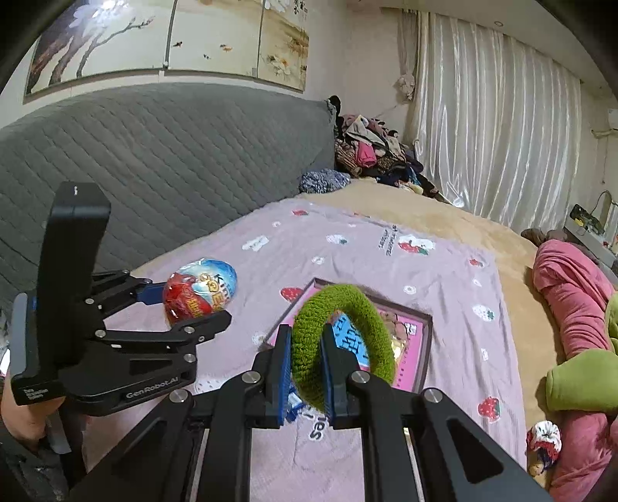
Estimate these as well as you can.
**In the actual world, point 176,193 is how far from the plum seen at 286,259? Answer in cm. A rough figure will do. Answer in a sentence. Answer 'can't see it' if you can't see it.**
can't see it

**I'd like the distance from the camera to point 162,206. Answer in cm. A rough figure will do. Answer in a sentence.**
The z-distance from the camera to point 162,206 is 65 centimetres.

